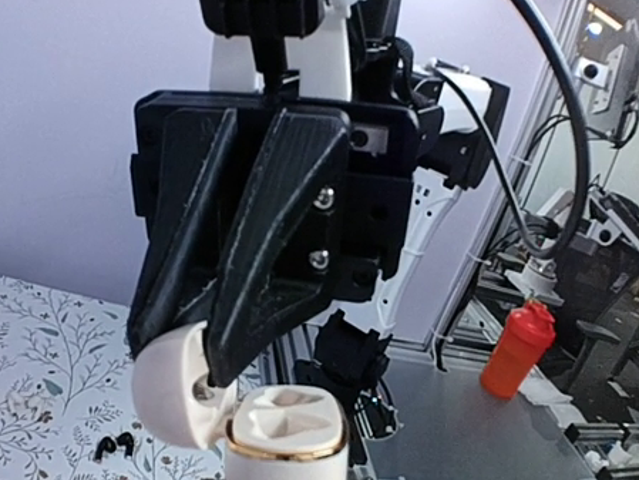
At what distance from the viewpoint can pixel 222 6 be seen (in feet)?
0.421

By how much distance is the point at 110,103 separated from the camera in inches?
24.43

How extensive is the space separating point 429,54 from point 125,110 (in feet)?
1.457

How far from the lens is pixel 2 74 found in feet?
1.873

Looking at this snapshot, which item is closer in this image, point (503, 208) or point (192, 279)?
point (192, 279)

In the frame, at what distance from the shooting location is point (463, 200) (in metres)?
0.775

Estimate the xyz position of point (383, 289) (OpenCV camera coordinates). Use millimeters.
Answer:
(68, 53, 513)

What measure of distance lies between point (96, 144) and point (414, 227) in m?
0.457

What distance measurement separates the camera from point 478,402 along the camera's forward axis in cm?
75.8

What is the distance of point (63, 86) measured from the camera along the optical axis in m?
0.598

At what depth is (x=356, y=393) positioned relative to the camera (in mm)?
579

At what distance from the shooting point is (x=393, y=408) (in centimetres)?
66.7

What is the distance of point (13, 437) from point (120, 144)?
0.421 metres

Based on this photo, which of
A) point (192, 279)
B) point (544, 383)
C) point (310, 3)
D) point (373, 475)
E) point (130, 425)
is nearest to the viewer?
point (192, 279)

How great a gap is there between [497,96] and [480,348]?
0.630m

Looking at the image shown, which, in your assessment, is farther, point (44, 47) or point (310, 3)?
point (44, 47)

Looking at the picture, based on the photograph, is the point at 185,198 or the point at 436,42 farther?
the point at 436,42

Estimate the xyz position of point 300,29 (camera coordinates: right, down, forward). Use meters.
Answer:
(-0.005, -0.062, 0.134)

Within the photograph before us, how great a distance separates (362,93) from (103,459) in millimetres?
419

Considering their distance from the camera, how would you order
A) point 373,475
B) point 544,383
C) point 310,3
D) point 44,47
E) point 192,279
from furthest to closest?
point 544,383
point 44,47
point 373,475
point 310,3
point 192,279

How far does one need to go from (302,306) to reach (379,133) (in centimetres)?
6.3

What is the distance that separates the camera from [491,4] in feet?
2.137

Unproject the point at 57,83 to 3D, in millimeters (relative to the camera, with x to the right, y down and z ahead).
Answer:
(-367, -225, 594)
